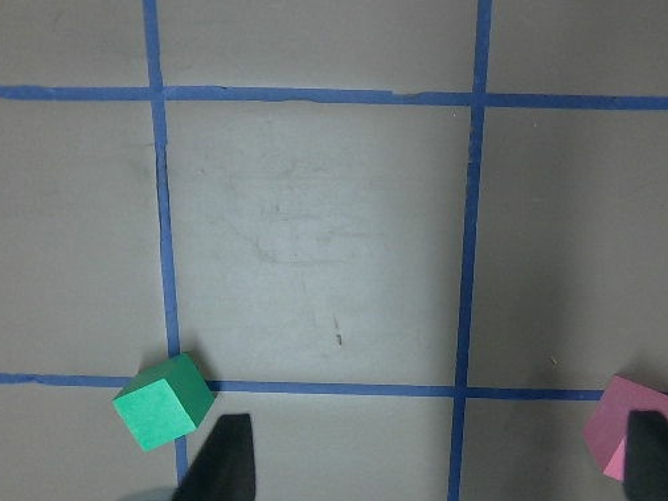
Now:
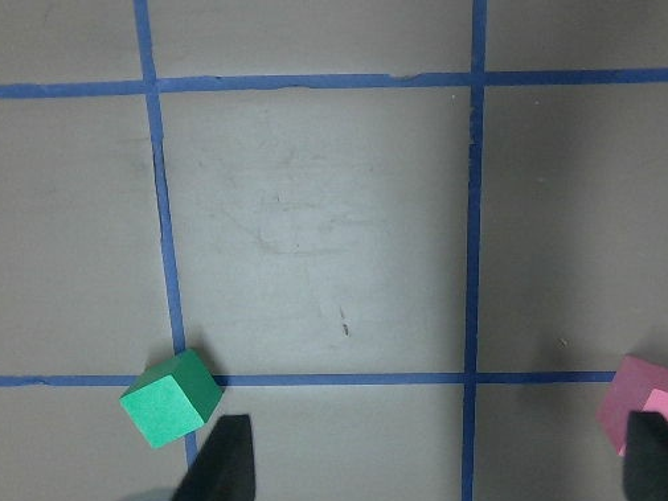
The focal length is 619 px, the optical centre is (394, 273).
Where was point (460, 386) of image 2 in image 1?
[450, 400]
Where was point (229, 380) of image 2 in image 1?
[222, 385]
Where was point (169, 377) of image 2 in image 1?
[163, 380]
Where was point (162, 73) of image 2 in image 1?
[168, 81]
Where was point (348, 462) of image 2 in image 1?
[336, 470]
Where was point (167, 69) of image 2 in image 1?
[173, 77]
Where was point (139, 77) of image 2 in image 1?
[146, 84]
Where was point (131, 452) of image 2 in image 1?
[121, 453]
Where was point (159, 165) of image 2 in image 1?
[161, 171]
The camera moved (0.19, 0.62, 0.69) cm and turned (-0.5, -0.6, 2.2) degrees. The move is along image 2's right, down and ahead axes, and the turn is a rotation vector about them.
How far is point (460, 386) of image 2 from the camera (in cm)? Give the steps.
In image 1: (450, 400)
Lens distortion: small
Corrected for the turn = (450, 400) rotated by (0.5, 0.6, -2.2) degrees = (461, 392)
Parallax in y = 392 - 386 = 6 px, too small to triangulate
Estimated depth ≈ 51.3 cm
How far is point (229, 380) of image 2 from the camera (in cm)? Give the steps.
In image 1: (222, 385)
Lens distortion: small
Corrected for the turn = (222, 385) rotated by (0.5, 0.6, -2.2) degrees = (234, 385)
Parallax in x = 234 - 229 = 5 px, too small to triangulate
Estimated depth ≈ 51.4 cm
